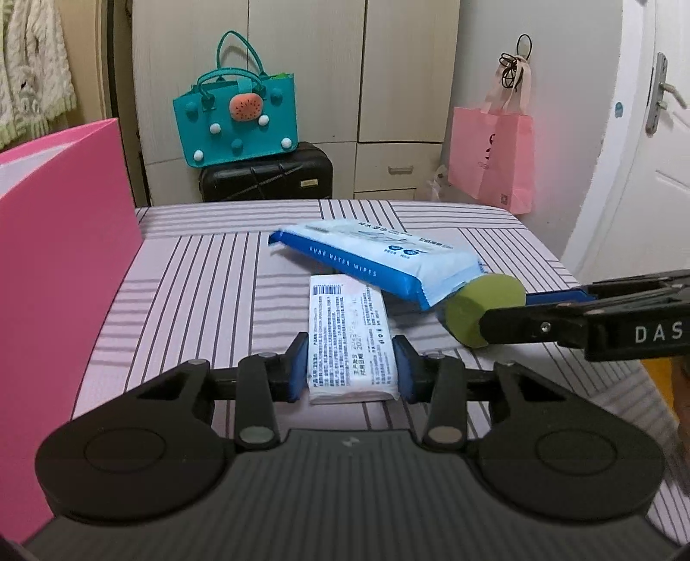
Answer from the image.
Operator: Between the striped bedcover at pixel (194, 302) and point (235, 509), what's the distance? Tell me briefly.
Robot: Around 17.8 centimetres, point to point.
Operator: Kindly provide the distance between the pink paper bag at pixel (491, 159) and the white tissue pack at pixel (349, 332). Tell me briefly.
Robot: About 81.0 centimetres, straight-line.
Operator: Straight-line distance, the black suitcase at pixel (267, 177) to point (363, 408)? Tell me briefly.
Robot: Straight line: 72.8 centimetres.
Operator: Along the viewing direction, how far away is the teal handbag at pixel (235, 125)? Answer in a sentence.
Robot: I'd say 70.3 centimetres.
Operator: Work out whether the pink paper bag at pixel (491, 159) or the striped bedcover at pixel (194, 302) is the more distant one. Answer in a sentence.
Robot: The pink paper bag is farther.
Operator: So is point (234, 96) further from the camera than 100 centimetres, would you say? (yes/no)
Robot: No.
